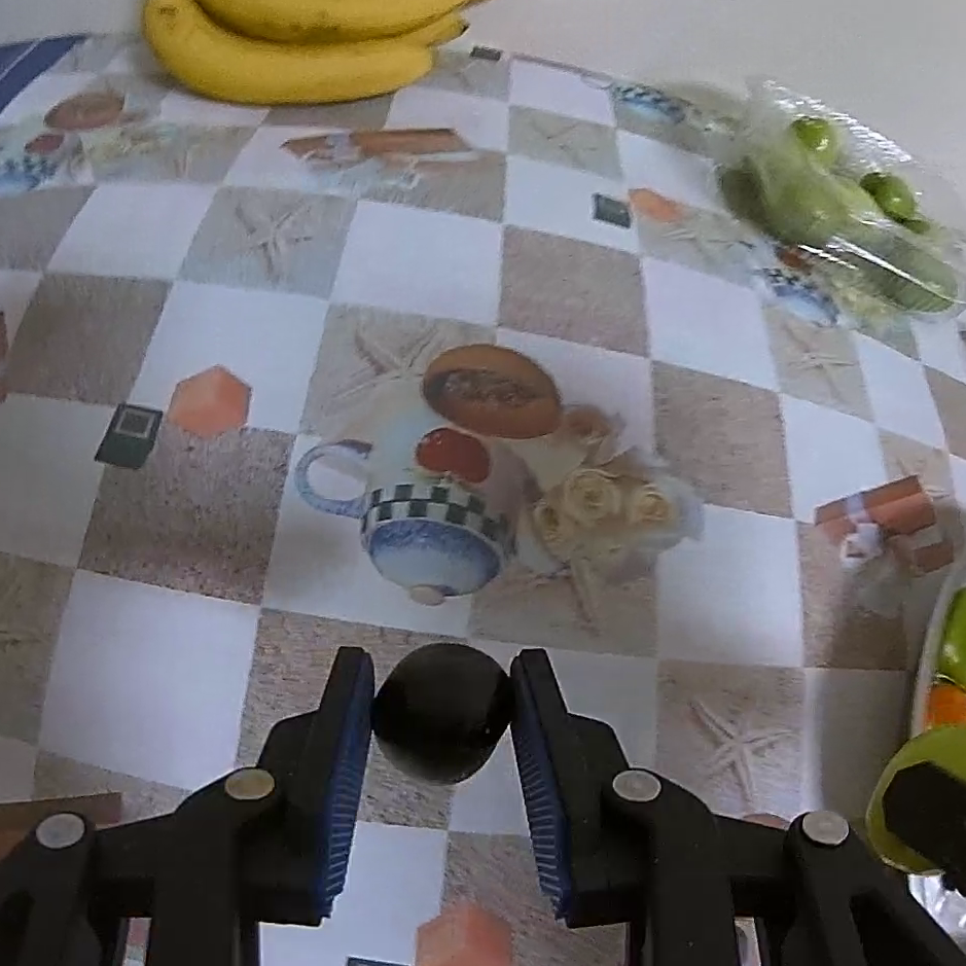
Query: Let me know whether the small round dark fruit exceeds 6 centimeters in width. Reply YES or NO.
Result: NO.
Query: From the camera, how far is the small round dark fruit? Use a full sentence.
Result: The small round dark fruit appears at a camera distance of 10.7 centimeters.
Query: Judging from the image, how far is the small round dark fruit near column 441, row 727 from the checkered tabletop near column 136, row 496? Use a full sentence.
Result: The vector from the small round dark fruit to the checkered tabletop has a length of 14.2 centimeters.
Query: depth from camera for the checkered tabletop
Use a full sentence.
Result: From where the picture was taken, the checkered tabletop is about 19.7 centimeters away.
